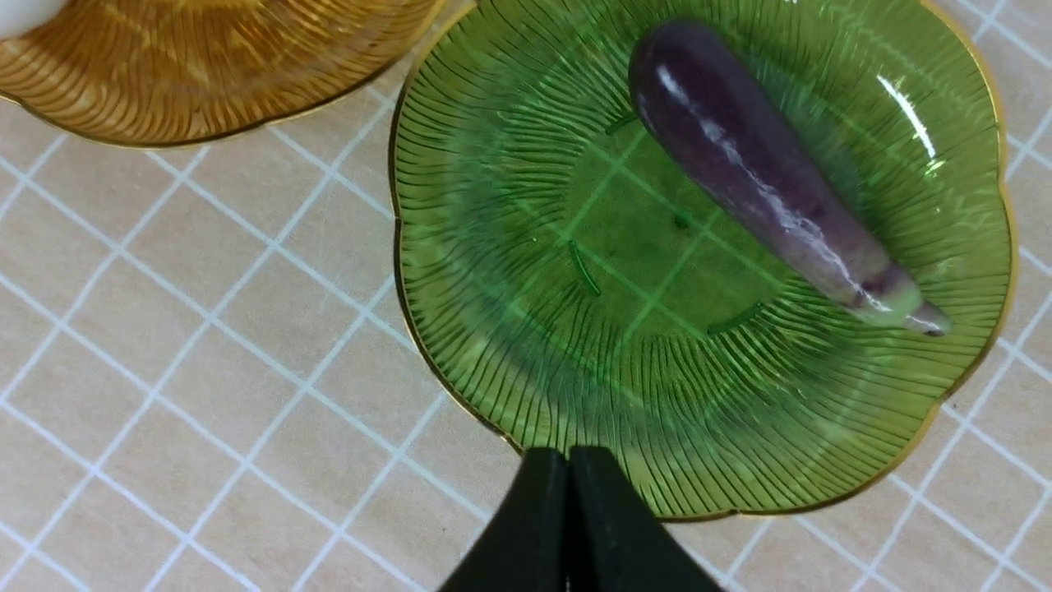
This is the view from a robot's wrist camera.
breadth of the purple eggplant - 3.6 centimetres.
the purple eggplant depth value - 29.2 centimetres.
the purple eggplant longest dimension - 14.5 centimetres.
